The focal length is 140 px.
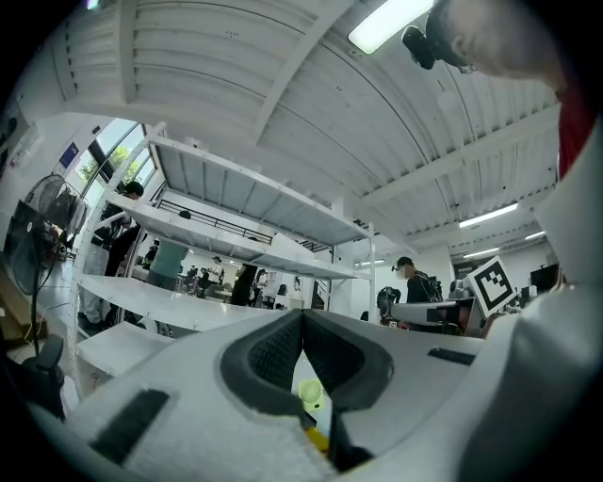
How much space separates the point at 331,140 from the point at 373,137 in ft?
1.683

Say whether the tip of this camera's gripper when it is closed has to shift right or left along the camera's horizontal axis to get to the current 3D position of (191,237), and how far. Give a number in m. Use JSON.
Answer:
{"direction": "left", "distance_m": 0.767}

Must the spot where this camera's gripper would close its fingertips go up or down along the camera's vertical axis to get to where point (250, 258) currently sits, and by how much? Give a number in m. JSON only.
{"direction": "down", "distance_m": 0.113}

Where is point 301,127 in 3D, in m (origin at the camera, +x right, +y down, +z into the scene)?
(0.009, -1.307, 1.408)

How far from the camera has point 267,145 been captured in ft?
5.202

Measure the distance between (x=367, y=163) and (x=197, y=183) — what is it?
2.008m

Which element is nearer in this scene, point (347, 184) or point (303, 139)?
point (303, 139)

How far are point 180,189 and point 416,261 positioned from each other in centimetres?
558.7

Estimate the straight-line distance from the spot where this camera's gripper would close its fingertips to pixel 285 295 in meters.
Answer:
4.834

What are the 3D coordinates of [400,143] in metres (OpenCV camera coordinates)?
(1.213, -1.163, 1.317)

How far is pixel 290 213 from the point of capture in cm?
120.8

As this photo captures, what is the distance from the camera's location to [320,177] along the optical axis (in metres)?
2.006

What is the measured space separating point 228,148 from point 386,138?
6.228ft

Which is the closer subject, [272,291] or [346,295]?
[346,295]

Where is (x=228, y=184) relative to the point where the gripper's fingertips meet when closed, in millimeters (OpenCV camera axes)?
(-539, -455, 820)

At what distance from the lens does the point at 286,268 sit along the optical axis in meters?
1.361

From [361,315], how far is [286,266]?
456.1cm

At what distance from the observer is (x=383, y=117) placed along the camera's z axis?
109.9 cm

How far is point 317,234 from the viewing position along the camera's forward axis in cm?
157.3

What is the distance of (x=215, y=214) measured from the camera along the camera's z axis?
5.694 metres

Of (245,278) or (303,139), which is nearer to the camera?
(303,139)

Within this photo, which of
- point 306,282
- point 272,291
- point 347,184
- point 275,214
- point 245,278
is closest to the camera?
point 275,214

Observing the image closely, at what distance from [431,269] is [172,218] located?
210.66 inches

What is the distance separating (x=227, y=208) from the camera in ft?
4.107

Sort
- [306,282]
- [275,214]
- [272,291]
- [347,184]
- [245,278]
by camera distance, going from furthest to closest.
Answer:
[272,291]
[306,282]
[347,184]
[245,278]
[275,214]

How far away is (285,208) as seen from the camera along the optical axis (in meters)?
1.150

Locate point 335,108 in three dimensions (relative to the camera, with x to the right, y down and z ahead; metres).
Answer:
(0.362, -1.362, 1.145)
